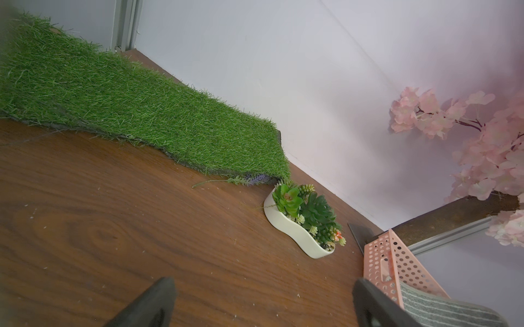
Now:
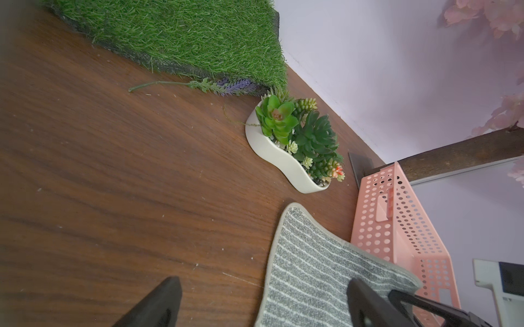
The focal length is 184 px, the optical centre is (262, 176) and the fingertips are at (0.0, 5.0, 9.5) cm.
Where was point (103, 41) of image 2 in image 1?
[181, 161]
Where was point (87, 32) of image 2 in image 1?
[175, 158]
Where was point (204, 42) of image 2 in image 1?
[236, 155]
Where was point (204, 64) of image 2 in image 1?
[236, 167]
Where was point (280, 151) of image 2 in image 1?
[292, 223]
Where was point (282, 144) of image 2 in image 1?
[292, 217]
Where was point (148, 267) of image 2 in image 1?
[202, 314]
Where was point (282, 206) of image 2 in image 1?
[297, 269]
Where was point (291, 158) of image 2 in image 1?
[301, 227]
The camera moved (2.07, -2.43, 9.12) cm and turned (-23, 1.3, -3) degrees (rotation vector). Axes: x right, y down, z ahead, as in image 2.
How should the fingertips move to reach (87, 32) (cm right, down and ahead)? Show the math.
In image 1: (175, 158)
Lens distortion: small
Without the rotation = (175, 158) rotated by (23, -1.3, 3) degrees = (160, 69)
Disparity in x = 160 - 87 = 73 px
Pixels from centre = 160 - 262 = -102 px
Depth = (focal length * move right - pixels from centre * move ahead) / disparity = (184 * 2.07 - (-102) * 9.12) / 73 = (380.88 - (-930.24)) / 73 = 1311.12 / 73 = 18.0 cm
Right of the camera ~ -17.1 cm
Down from the camera ~ -13.3 cm
From the fingertips = (right, down, depth) - fingertips = (-17.1, -13.3, 18.0) - (0.0, 5.0, 9.5) = (-17.1, -18.3, 8.5) cm
Between the fingers? no
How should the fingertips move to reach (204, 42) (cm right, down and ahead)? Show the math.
In image 1: (236, 155)
Lens distortion: small, but non-square pixels can throw off triangulation
Depth by eye ~ 23.7 cm
Right of the camera ~ -7.5 cm
Down from the camera ~ -16.2 cm
From the fingertips = (right, down, depth) - fingertips = (-7.5, -16.2, 23.7) - (0.0, 5.0, 9.5) = (-7.5, -21.2, 14.2) cm
Between the fingers? no
